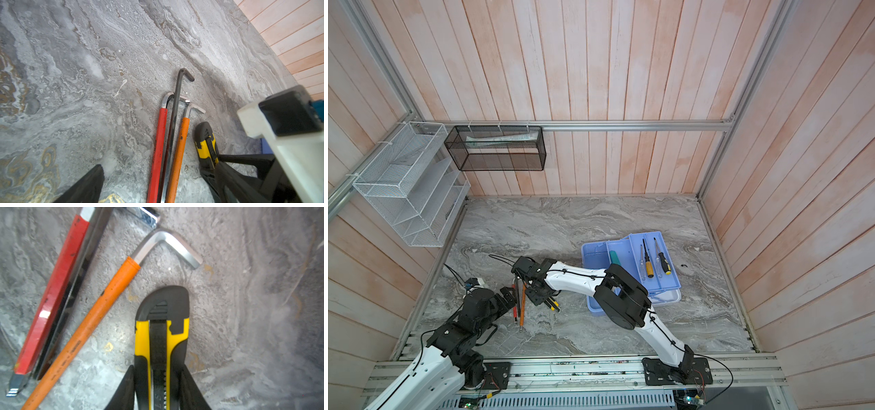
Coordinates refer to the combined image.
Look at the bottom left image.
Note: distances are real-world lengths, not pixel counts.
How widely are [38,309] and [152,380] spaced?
10.0 cm

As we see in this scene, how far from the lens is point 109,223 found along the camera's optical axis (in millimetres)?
84

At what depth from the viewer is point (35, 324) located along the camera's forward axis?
0.088m

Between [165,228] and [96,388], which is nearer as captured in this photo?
[165,228]

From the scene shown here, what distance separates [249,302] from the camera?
3.48 inches

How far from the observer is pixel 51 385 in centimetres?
9.8

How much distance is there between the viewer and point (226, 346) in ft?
0.308

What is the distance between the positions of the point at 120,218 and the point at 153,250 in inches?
1.29

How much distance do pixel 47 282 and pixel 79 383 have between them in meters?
0.088

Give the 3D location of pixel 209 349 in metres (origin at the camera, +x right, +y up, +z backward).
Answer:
(0.047, -0.034, -0.095)

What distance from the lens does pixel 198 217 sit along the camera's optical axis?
81 millimetres

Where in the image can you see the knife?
[161,330]

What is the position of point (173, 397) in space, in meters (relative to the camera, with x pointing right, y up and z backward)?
(0.014, -0.061, -0.081)

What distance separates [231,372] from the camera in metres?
0.097

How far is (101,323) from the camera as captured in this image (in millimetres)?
96

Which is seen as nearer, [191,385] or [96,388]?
[191,385]

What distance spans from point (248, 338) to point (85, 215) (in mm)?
148
